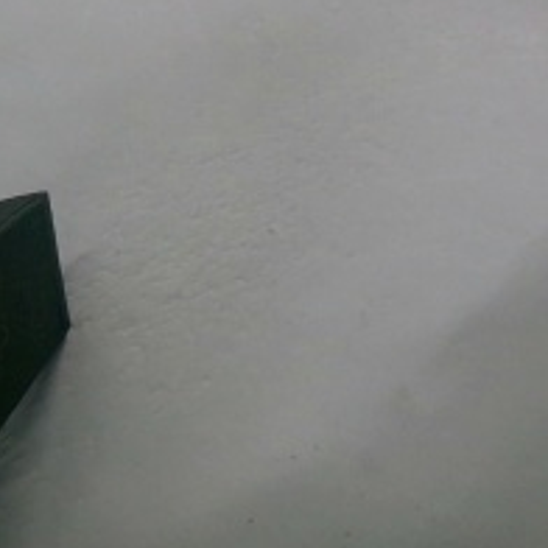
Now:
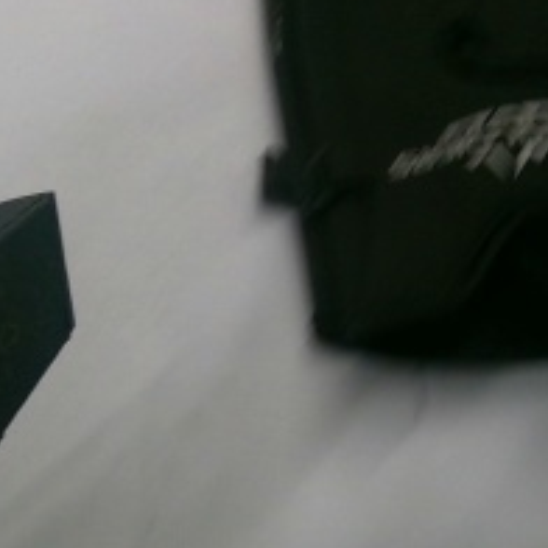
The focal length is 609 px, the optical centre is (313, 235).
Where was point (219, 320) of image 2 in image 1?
[429, 264]
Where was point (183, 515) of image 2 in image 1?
[386, 543]
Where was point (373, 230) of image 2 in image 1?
moved
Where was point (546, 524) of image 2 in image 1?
out of view
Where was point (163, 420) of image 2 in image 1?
[354, 400]
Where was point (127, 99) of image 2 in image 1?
out of view
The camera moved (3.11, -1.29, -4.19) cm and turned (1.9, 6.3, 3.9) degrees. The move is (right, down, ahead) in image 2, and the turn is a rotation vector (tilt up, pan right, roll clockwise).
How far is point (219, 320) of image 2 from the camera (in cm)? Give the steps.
Same point in image 1: (429, 264)
Lens distortion: small
With the camera's turn undone = (429, 264) rotated by (-1.9, -6.3, -3.9) degrees = (363, 278)
Disparity in x = 363 - 219 = 144 px
Pixels from centre = 363 - 313 = 50 px
Depth = (focal length * move right - pixels from centre * move ahead) / disparity = (609 * 3.11 - 50 * (-4.19)) / 144 = (1893.99 - (-209.5)) / 144 = 2103.49 / 144 = 14.6 cm
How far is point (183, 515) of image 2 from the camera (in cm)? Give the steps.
Same point in image 1: (386, 543)
Lens distortion: small
With the camera's turn undone = (386, 543) rotated by (-1.9, -6.3, -3.9) degrees = (341, 562)
Disparity in x = 341 - 183 = 158 px
Pixels from centre = 341 - 313 = 28 px
Depth = (focal length * move right - pixels from centre * move ahead) / disparity = (609 * 3.11 - 28 * (-4.19)) / 158 = (1893.99 - (-117.32)) / 158 = 2011.31 / 158 = 12.7 cm
